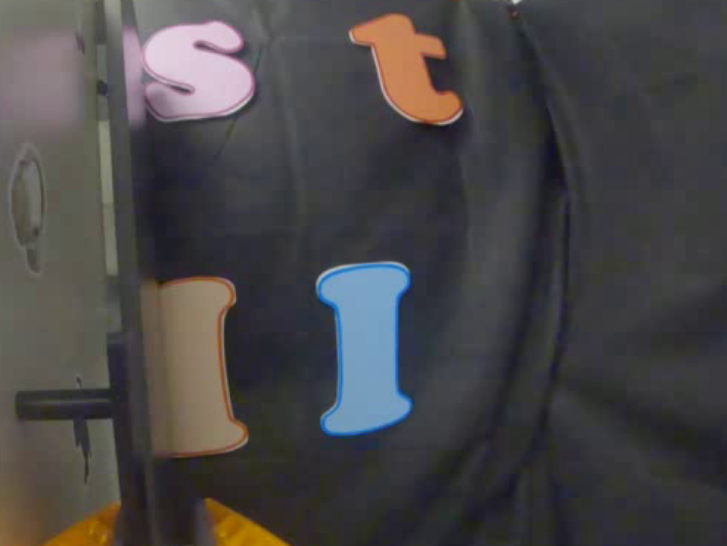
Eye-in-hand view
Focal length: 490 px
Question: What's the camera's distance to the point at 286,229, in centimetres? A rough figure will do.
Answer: 74 centimetres

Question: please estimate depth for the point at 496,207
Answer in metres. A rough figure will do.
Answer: 0.86 metres

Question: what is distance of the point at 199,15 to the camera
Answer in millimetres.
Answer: 750 millimetres

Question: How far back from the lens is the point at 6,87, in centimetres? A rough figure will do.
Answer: 11 centimetres

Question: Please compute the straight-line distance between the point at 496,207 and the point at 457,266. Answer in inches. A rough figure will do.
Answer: 6 inches

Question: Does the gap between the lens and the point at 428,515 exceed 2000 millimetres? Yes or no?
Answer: no

